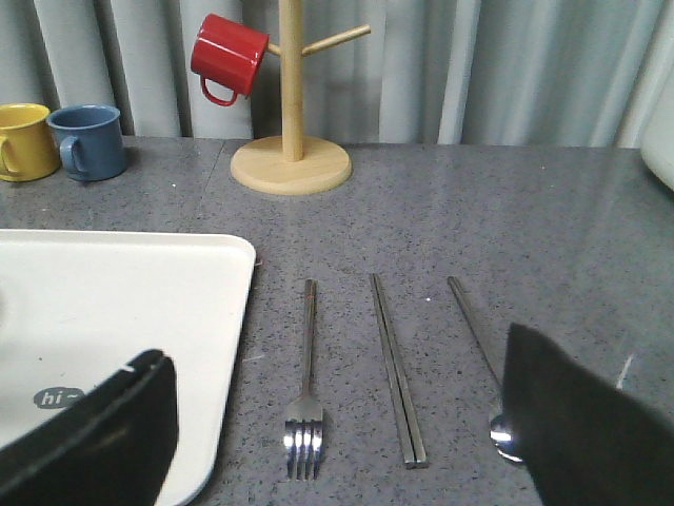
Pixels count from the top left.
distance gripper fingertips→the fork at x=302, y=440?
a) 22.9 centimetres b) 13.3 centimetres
a
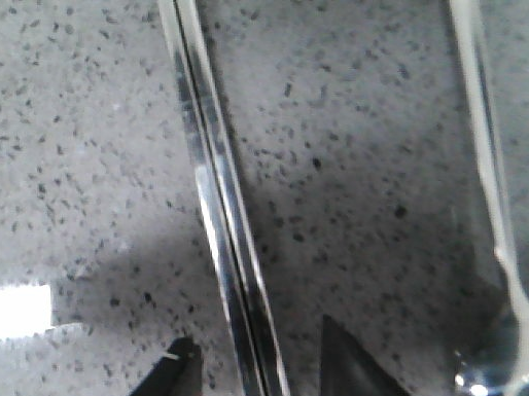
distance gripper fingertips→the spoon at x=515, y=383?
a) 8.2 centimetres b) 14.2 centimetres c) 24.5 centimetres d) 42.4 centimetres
a
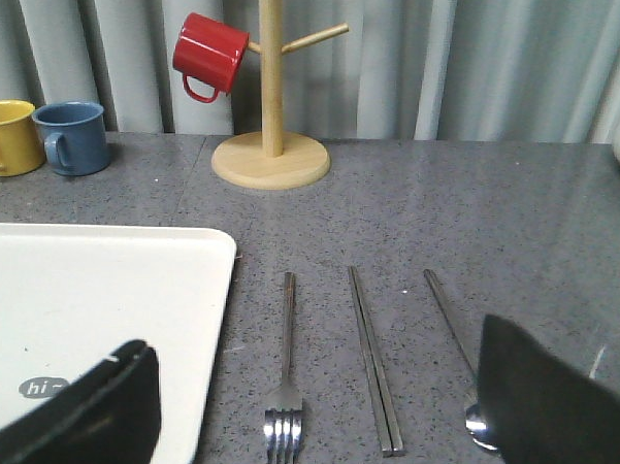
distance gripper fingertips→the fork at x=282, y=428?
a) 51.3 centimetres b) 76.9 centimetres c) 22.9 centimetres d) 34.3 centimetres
c
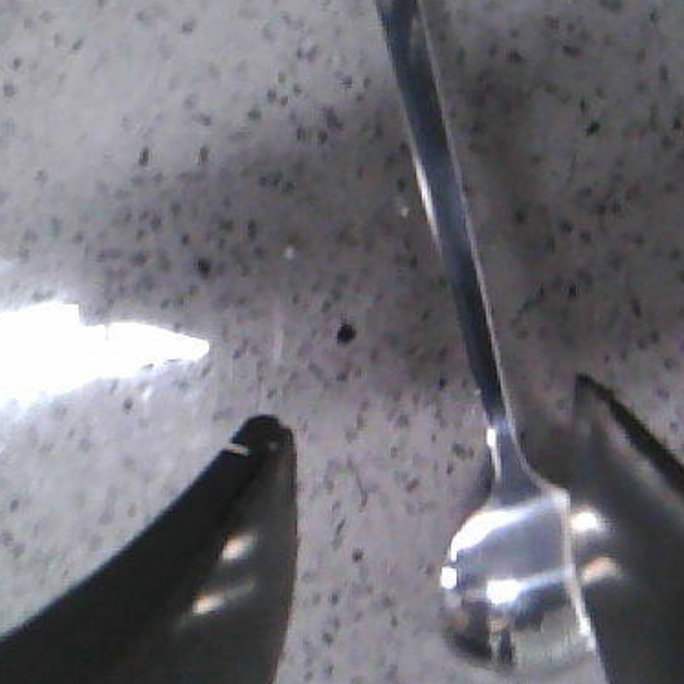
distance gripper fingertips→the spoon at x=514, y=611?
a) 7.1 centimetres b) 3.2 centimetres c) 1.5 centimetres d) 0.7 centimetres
a
